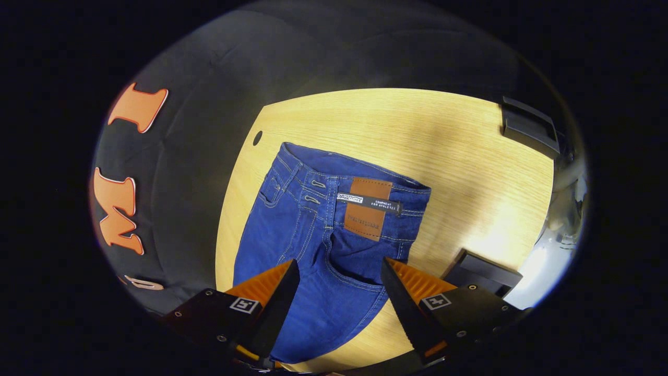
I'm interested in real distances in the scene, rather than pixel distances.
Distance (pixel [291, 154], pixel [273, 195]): 0.094 metres
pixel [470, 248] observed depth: 0.110 metres
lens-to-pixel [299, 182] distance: 0.256 metres
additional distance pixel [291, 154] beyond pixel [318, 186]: 0.069 metres
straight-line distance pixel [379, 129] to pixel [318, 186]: 0.119 metres
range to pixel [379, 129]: 0.200 metres
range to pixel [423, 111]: 0.166 metres
